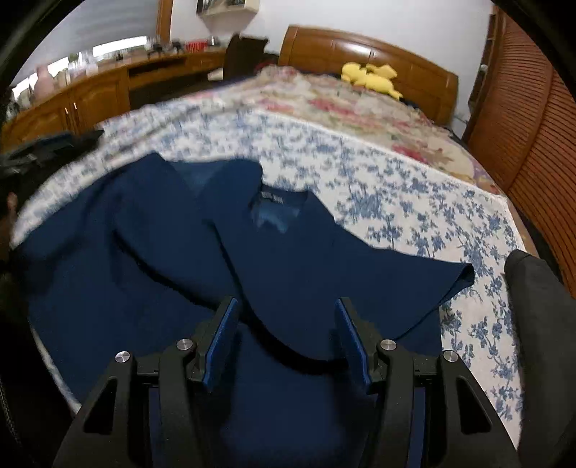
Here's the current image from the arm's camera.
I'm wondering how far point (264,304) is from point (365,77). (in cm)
166
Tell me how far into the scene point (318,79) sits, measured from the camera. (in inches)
46
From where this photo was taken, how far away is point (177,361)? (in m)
0.07
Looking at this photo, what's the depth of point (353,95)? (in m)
1.10
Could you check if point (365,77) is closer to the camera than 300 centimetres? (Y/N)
Y
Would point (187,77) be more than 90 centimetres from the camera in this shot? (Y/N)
Y
